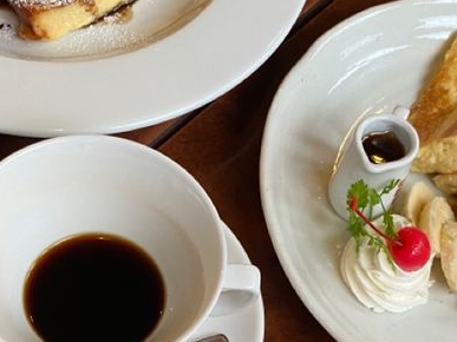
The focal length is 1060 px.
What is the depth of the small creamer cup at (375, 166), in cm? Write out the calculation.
Endpoints: (403, 109), (342, 219)
Physical size ≈ 6.1 cm
Apparent size = √((403 − 342)² + (219 − 109)²) = 126 px
Distance = focal length × physical size / apparent size = 1060 × 6.1 / 126 = 51.3 cm
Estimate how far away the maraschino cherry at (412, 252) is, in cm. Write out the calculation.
Endpoints: (410, 225), (410, 273)
Physical size ≈ 2.3 cm
Apparent size = 273 − 225 = 48 px
Distance = focal length × physical size / apparent size = 1060 × 2.3 / 48 = 50.8 cm
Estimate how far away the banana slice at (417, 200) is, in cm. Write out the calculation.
Endpoints: (428, 179), (405, 218)
Physical size ≈ 2.3 cm
Apparent size = √((428 − 405)² + (218 − 179)²) = 45 px
Distance = focal length × physical size / apparent size = 1060 × 2.3 / 45 = 54.2 cm
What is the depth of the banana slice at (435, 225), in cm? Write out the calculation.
Endpoints: (436, 195), (437, 256)
Physical size ≈ 3.1 cm
Apparent size = √((437 − 436)² + (256 − 195)²) = 61 px
Distance = focal length × physical size / apparent size = 1060 × 3.1 / 61 = 53.9 cm
